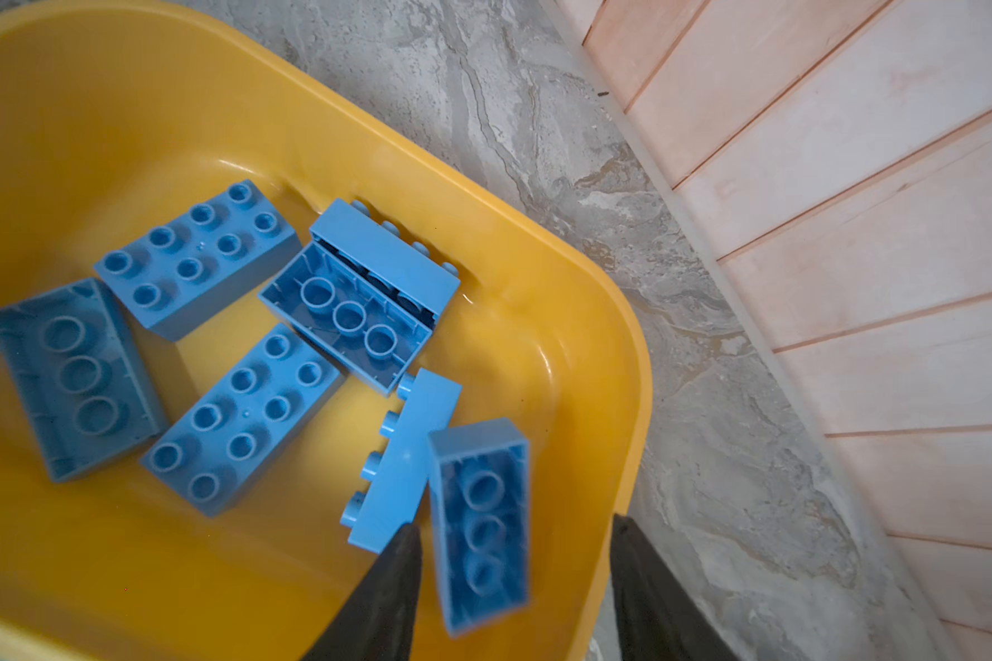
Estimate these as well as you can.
If you faced the camera, which of your ears, left or right, would be farther from the yellow tub at (150,110)?
Options: left | right
left
Suppose the planner mirrors the frame horizontally. Which side, left or right, holds the blue brick at (221,444)?
Options: right | left
right
